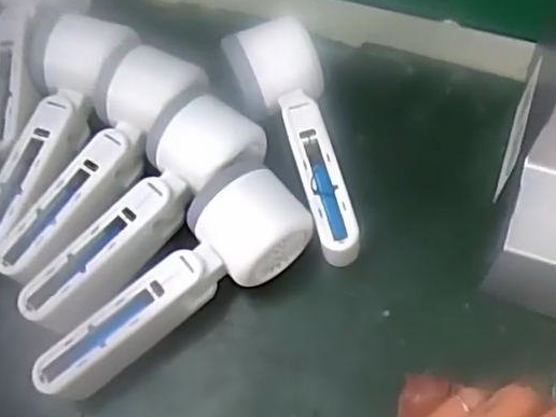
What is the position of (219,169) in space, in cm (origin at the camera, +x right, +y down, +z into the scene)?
(-3.3, -2.3, 37.0)

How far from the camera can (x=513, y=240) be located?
30.9cm

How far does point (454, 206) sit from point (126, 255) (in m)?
0.20

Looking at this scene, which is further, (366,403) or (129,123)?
(129,123)

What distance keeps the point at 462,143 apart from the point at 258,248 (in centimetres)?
15.9

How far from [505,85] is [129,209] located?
254 millimetres

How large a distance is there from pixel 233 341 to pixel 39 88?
0.658 feet

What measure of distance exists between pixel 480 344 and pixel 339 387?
0.279ft

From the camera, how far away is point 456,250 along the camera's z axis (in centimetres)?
38.9

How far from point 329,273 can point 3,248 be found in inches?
7.29

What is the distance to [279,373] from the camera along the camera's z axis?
0.37m

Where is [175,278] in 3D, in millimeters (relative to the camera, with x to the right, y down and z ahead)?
(-55, 38, 352)

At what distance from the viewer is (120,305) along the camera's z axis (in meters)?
0.35

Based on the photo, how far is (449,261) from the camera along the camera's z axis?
386mm

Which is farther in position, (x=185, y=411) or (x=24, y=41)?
(x=24, y=41)

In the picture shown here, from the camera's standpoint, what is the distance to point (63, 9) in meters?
0.44

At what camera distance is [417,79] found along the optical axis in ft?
1.41

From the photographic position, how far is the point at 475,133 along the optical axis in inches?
16.09

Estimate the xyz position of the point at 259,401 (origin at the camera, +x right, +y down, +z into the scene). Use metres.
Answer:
(-0.010, 0.108, 0.362)

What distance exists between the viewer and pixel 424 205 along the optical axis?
402 millimetres

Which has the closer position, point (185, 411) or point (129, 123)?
point (185, 411)
